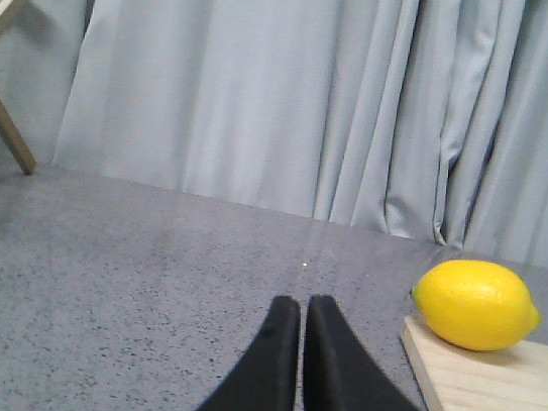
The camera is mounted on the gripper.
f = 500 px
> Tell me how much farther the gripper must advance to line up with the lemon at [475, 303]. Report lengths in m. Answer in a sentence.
Along the gripper's pointing direction, the lemon at [475, 303] lies ahead of the fingertips by 0.208 m.
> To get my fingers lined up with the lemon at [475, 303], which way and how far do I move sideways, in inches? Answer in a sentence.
To line the gripper up with the lemon at [475, 303], it needs to move 5.0 in to the right.
